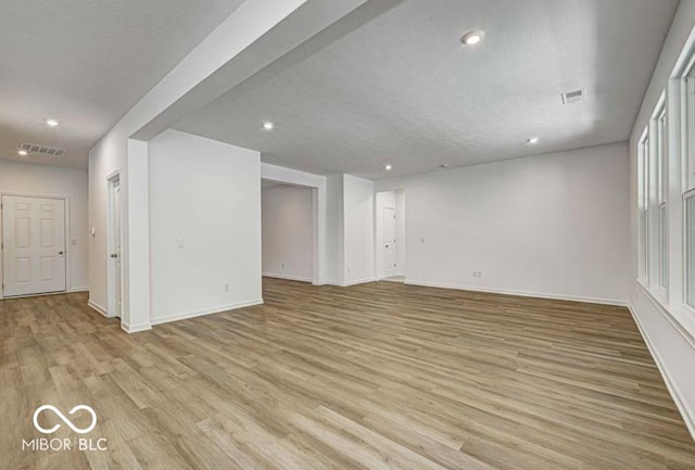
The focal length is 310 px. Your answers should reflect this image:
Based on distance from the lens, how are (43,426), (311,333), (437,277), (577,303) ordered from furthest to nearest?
1. (437,277)
2. (577,303)
3. (311,333)
4. (43,426)

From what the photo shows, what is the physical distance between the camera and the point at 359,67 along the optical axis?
9.23 feet

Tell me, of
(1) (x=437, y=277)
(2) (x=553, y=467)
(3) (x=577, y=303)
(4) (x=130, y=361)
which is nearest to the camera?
(2) (x=553, y=467)

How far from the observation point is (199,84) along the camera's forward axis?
2.58 meters

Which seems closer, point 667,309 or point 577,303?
point 667,309

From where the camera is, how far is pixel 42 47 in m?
2.54

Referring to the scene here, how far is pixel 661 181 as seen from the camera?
9.77ft

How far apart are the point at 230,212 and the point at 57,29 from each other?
3091 mm

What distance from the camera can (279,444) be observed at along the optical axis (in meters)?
1.83

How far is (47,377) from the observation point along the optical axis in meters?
2.73

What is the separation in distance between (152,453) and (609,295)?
6.58m

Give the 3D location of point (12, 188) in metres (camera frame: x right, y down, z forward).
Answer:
(-6.55, -0.91, 6.15)

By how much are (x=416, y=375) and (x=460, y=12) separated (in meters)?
2.79

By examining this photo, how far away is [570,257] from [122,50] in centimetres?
691

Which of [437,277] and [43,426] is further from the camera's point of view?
[437,277]

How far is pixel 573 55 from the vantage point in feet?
8.68

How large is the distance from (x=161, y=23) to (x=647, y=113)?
180 inches

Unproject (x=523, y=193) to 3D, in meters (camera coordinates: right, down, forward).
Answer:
(3.47, -0.81, 6.19)

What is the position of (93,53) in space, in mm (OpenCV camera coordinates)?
(-2138, -1529, 2654)

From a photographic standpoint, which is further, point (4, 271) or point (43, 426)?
point (4, 271)

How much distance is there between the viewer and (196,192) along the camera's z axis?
4.79 meters

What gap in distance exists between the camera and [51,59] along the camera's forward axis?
272 centimetres

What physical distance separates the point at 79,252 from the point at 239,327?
5.31 metres
